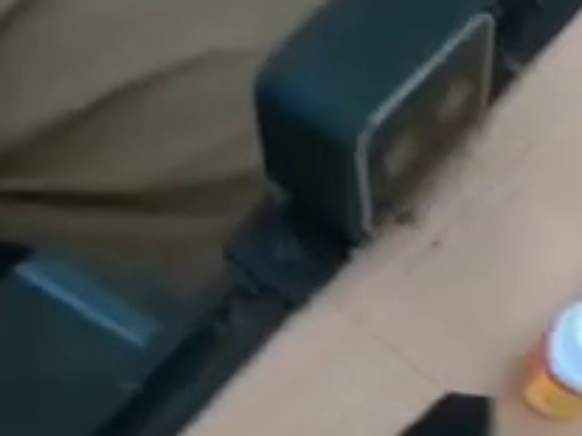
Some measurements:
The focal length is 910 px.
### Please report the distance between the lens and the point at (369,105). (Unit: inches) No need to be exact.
7 in.

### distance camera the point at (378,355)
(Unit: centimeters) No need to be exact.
Approximately 20 cm.

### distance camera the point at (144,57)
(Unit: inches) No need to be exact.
Approximately 18 in.

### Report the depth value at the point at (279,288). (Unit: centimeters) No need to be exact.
That's 21 cm.

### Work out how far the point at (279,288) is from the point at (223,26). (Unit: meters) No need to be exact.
Roughly 0.28 m.

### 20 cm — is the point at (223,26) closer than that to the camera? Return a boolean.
False

